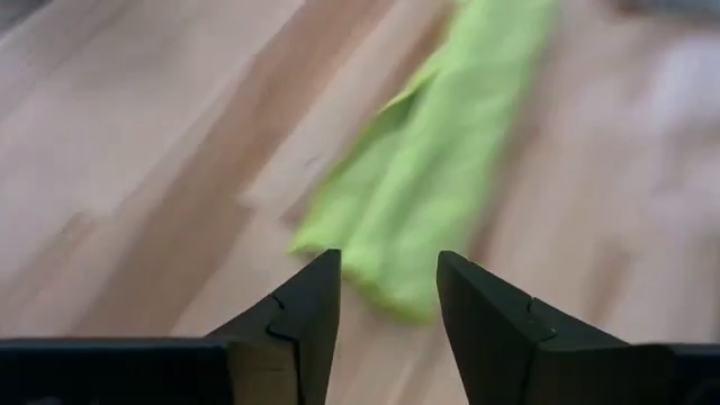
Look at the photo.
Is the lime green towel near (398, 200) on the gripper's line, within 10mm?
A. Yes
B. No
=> B.
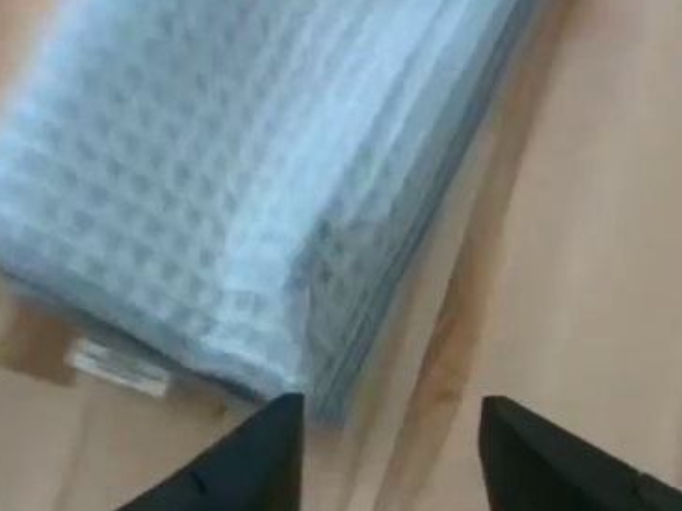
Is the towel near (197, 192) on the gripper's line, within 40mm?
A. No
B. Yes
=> A.
